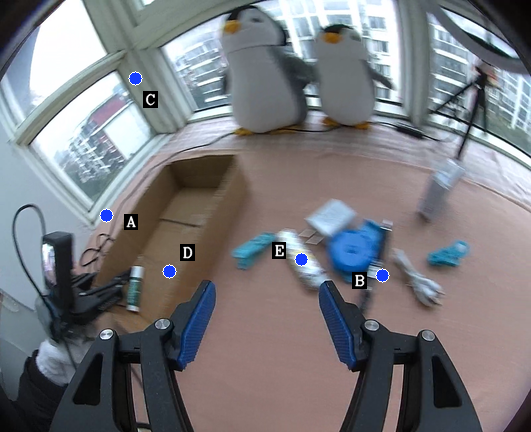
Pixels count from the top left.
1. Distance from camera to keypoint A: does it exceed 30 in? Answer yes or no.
No.
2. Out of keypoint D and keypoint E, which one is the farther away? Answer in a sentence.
My answer is keypoint D.
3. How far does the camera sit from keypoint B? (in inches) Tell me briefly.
Around 7.6 in.
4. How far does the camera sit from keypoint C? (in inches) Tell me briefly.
Close to 16.0 in.
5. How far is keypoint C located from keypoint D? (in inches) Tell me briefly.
Just about 24.2 in.
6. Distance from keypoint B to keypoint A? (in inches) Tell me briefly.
About 24.6 in.
